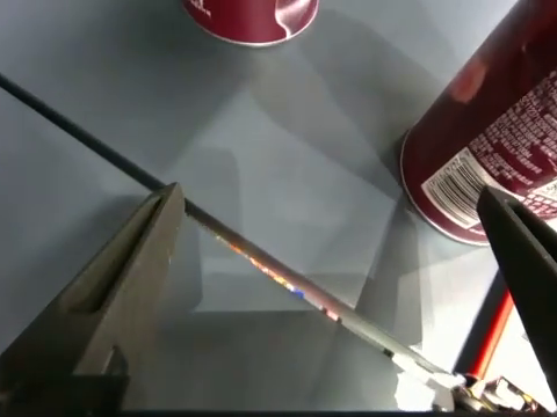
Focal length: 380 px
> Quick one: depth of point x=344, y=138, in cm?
Somewhere near 17.1 cm.
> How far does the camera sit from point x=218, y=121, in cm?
17.1 cm or so.
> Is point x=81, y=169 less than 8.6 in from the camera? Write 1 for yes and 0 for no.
1
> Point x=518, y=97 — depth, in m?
The depth is 0.097 m.
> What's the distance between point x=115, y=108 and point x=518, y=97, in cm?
~15.2 cm
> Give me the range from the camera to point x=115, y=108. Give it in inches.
6.7 in or so.
